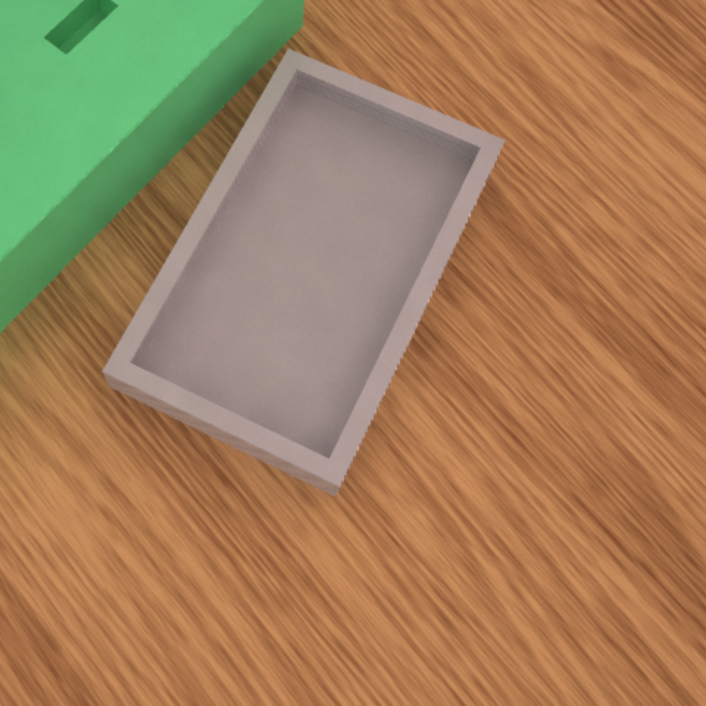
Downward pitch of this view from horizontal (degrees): 70
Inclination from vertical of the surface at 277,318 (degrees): 90
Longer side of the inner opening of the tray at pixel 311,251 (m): 0.10
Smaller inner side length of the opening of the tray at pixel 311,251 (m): 0.06
